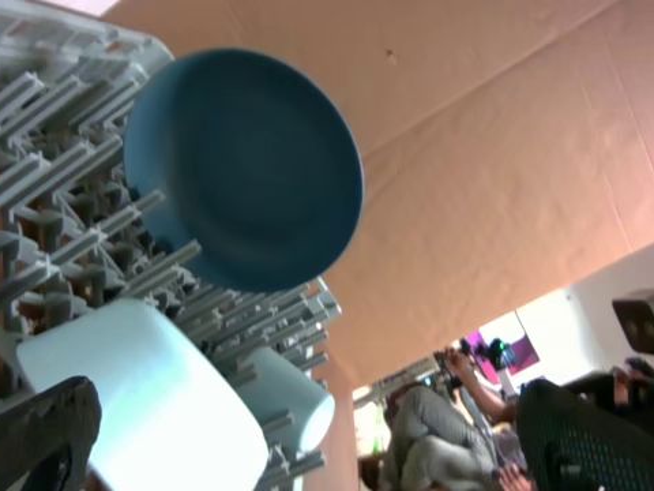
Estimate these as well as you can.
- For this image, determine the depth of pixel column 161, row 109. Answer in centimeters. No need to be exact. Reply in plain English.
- Pixel column 161, row 109 lies at roughly 35 cm from the camera.
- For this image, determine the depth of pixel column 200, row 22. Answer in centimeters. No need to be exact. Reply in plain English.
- Pixel column 200, row 22 lies at roughly 68 cm from the camera.
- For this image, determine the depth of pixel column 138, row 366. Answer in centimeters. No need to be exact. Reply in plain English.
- Pixel column 138, row 366 lies at roughly 15 cm from the camera.
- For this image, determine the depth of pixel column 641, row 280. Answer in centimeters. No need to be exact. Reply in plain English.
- Pixel column 641, row 280 lies at roughly 354 cm from the camera.
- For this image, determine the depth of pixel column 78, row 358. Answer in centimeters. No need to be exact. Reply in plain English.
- Pixel column 78, row 358 lies at roughly 15 cm from the camera.
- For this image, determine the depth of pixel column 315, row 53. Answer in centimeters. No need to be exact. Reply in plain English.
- Pixel column 315, row 53 lies at roughly 70 cm from the camera.
